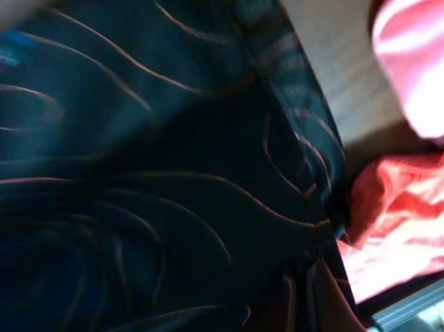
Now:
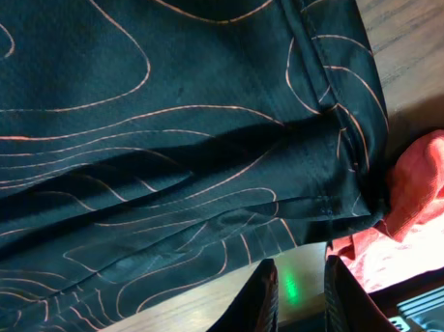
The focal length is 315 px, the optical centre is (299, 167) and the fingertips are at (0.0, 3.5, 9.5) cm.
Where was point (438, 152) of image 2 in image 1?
[386, 175]
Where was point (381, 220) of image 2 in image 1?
[344, 233]
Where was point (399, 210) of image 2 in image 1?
[357, 223]
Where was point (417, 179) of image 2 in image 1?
[369, 197]
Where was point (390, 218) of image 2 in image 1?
[350, 230]
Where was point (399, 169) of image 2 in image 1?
[355, 190]
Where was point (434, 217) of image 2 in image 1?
[393, 230]
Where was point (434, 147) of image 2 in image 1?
[382, 170]
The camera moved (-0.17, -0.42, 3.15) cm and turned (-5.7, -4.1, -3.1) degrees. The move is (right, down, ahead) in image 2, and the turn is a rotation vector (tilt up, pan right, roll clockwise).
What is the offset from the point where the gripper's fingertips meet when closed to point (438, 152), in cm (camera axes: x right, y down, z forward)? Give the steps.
Same point in image 1: (386, 175)
Lens distortion: small
With the camera's turn undone = (386, 175) rotated by (5.7, 4.1, 3.1) degrees = (411, 149)
Shift in x = 411 - 438 = -27 px
Pixels from centre = 411 - 299 = 112 px
Depth = (focal length * move right - pixels from centre * move ahead) / shift = (315 * (-0.17) - 112 * 3.15) / (-27) = (-53.55 - 352.8) / (-27) = -406.35 / (-27) = 15.1 cm
Right of the camera = (x - centre x) * depth / focal length = (438 - 299) * 15.1 / 315 = 6.7 cm
Down from the camera = (y - centre y) * depth / focal length = (152 - 167) * 15.1 / 315 = -0.7 cm
Offset = (right, down, depth) - fingertips = (6.7, -0.7, 15.1) - (0.0, 3.5, 9.5) = (6.7, -4.2, 5.6) cm
Between the fingers? no
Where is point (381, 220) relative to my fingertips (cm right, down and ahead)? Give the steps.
Same point in image 1: (344, 233)
Lens distortion: small
With the camera's turn undone = (344, 233) rotated by (5.7, 4.1, 3.1) degrees = (364, 204)
Shift in x = 364 - 381 = -17 px
Pixels from centre = 364 - 299 = 65 px
Depth = (focal length * move right - pixels from centre * move ahead) / shift = (315 * (-0.17) - 65 * 3.15) / (-17) = (-53.55 - 204.75) / (-17) = -258.3 / (-17) = 15.2 cm
Right of the camera = (x - centre x) * depth / focal length = (381 - 299) * 15.2 / 315 = 4.0 cm
Down from the camera = (y - centre y) * depth / focal length = (220 - 167) * 15.2 / 315 = 2.6 cm
Offset = (right, down, depth) - fingertips = (4.0, 2.6, 15.2) - (0.0, 3.5, 9.5) = (4.0, -0.9, 5.7) cm
Between the fingers? no
